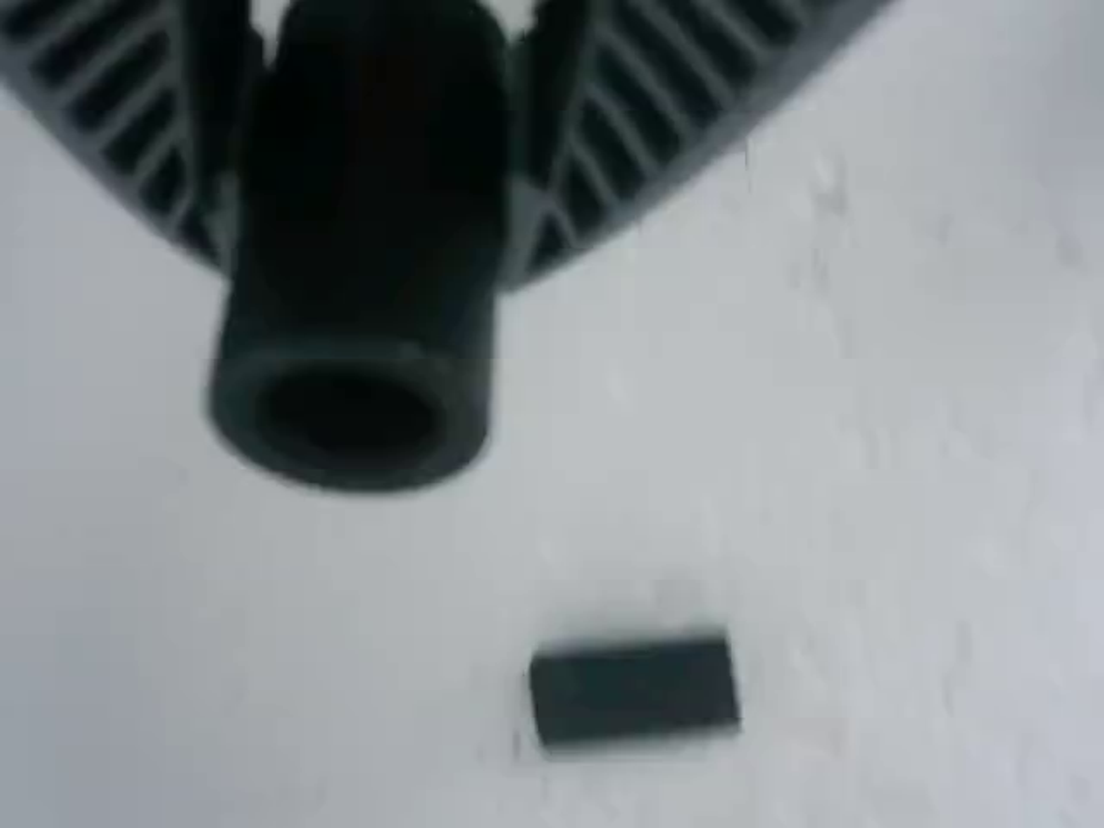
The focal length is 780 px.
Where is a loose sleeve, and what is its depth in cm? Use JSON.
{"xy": [635, 696], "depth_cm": 25.8}
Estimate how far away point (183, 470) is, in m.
0.266
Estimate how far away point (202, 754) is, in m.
0.251
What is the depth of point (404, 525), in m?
0.267
